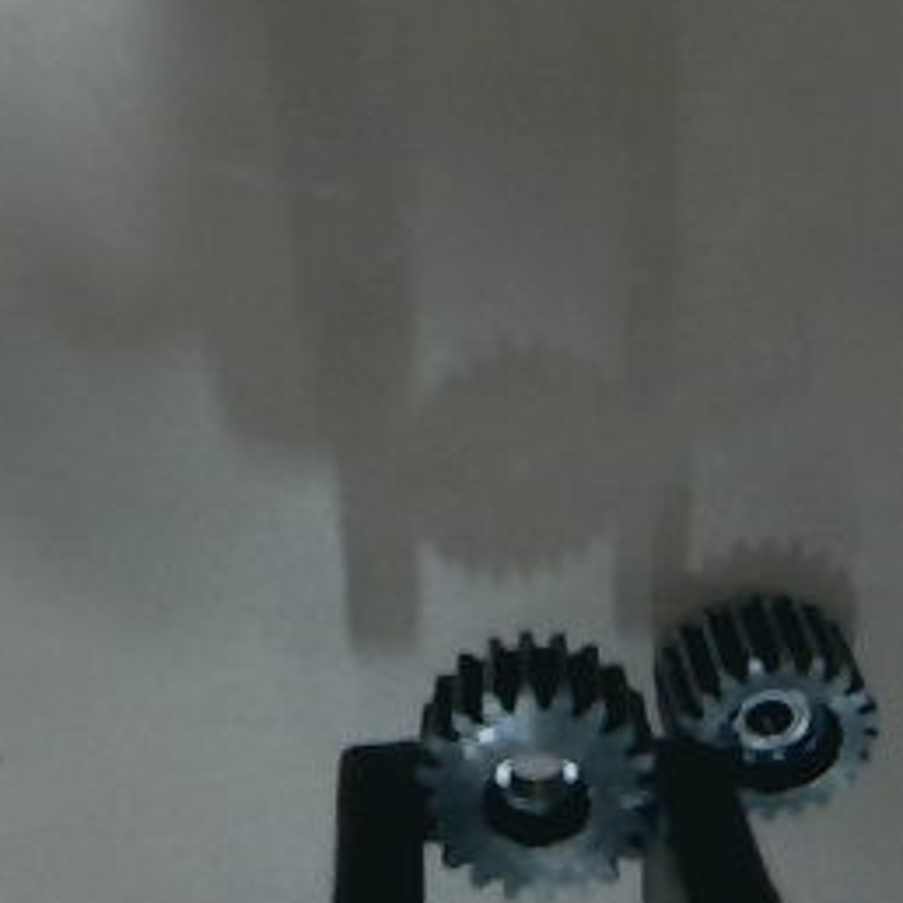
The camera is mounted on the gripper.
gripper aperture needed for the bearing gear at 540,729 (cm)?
2.1 centimeters
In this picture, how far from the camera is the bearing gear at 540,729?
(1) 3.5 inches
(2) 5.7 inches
(2) 5.7 inches
